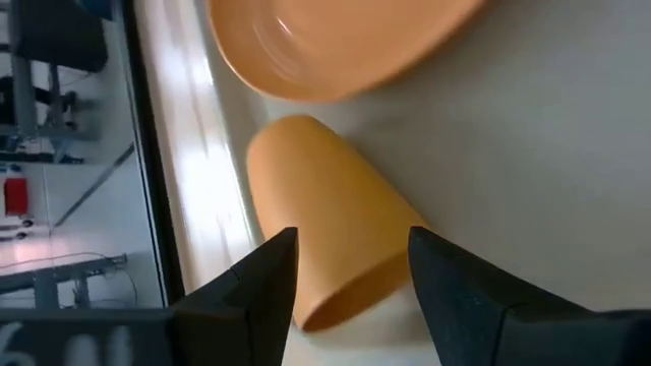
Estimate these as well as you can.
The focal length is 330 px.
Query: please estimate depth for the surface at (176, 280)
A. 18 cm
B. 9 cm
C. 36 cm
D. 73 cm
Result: C
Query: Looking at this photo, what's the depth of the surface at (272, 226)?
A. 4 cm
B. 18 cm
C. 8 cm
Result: B
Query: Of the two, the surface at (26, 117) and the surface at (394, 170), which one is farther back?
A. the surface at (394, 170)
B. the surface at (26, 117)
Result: B
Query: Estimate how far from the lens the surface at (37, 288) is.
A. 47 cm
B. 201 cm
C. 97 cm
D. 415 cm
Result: B
